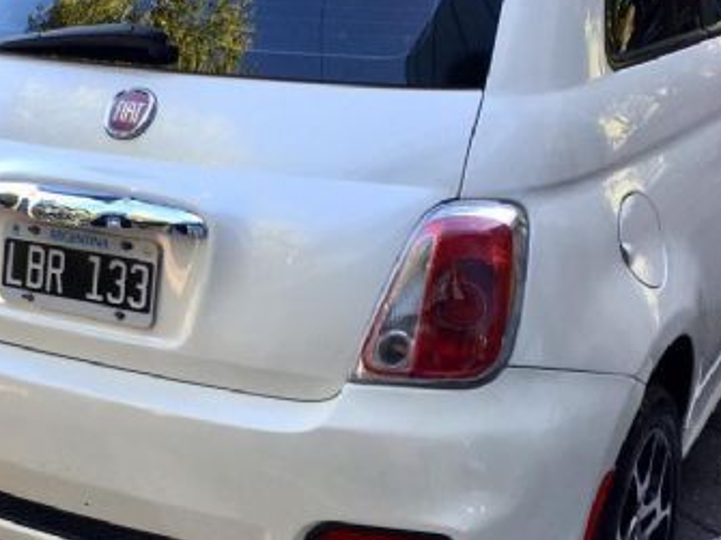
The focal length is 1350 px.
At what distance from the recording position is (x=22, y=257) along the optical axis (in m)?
2.52

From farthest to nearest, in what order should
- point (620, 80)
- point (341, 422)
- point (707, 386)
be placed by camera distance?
1. point (707, 386)
2. point (620, 80)
3. point (341, 422)

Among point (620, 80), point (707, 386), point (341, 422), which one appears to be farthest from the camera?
point (707, 386)

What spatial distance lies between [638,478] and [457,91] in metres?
0.88

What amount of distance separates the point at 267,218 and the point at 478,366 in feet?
1.45

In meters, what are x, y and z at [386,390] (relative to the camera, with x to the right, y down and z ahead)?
(0.04, 0.20, 2.26)

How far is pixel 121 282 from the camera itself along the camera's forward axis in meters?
2.43

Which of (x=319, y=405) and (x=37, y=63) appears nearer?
(x=319, y=405)

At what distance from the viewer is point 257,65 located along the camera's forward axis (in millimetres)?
2547

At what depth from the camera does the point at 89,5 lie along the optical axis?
9.27 feet

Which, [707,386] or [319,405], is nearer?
[319,405]

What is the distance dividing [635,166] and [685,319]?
0.35 metres

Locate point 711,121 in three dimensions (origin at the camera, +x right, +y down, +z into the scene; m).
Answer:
(0.81, -0.34, 3.15)

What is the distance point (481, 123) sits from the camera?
93.4 inches

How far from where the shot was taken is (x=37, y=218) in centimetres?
249

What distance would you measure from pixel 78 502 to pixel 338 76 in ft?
3.00

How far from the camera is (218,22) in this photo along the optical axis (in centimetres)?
264

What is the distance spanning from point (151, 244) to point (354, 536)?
625 mm

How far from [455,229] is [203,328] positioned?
472 millimetres

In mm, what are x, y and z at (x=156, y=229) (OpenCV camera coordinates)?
(-361, -72, 2386)

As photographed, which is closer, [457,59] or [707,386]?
[457,59]

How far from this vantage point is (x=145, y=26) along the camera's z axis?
8.79ft

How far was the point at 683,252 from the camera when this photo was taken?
288cm
